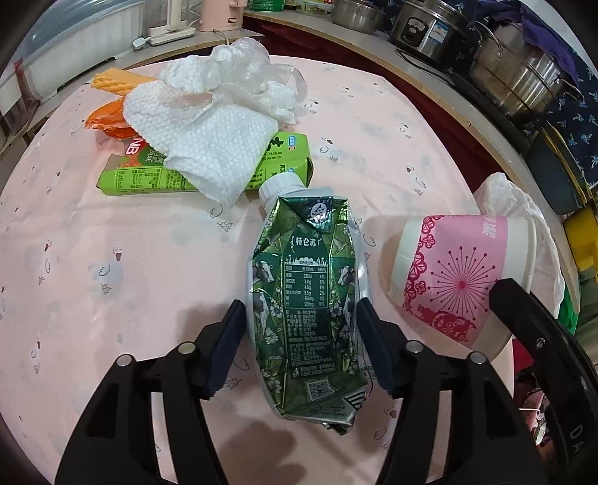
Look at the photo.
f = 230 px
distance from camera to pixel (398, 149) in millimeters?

approximately 220 mm

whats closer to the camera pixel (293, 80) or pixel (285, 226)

pixel (285, 226)

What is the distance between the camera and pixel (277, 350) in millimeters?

approximately 100 mm

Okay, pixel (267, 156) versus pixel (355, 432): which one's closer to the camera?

pixel (355, 432)

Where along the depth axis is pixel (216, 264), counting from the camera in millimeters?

approximately 130 mm

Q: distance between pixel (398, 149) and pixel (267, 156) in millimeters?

approximately 152 mm

